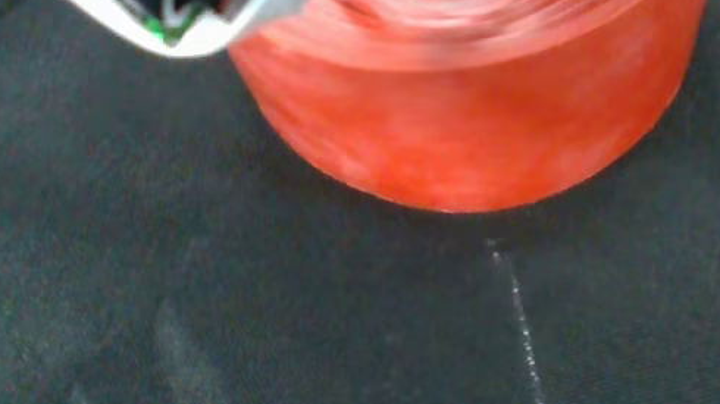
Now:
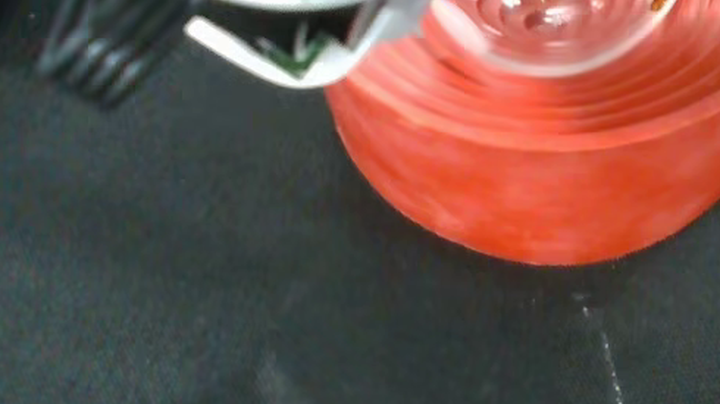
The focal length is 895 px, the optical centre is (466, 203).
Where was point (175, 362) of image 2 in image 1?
[72, 319]
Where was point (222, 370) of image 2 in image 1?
[119, 327]
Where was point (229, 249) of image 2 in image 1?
[132, 204]
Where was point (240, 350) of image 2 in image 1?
[138, 306]
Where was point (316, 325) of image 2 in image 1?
[218, 278]
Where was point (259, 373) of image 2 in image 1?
[157, 329]
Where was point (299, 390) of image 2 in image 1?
[197, 344]
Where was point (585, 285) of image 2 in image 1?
[498, 231]
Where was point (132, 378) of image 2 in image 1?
[28, 336]
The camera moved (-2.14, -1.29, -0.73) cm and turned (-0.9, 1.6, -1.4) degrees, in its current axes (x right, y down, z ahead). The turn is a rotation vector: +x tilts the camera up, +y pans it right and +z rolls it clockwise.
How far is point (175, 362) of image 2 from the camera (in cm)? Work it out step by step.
Match in image 1: (72, 319)
Lens distortion: small
With the camera's turn undone = (72, 319) rotated by (0.9, -1.6, 1.4) degrees = (40, 296)
Shift in x = 40 - 175 = -135 px
Pixels from centre = 40 - 466 = -426 px
Depth = (focal length * move right - pixels from centre * move ahead) / shift = (895 * (-2.14) - (-426) * (-0.73)) / (-135) = (-1915.3 - 310.98) / (-135) = -2226.28 / (-135) = 16.5 cm
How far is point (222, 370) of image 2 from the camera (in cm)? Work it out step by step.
Match in image 1: (119, 327)
Lens distortion: small
With the camera's turn undone = (119, 327) rotated by (0.9, -1.6, 1.4) degrees = (88, 305)
Shift in x = 88 - 222 = -134 px
Pixels from centre = 88 - 466 = -378 px
Depth = (focal length * move right - pixels from centre * move ahead) / shift = (895 * (-2.14) - (-378) * (-0.73)) / (-134) = (-1915.3 - 275.94) / (-134) = -2191.24 / (-134) = 16.4 cm
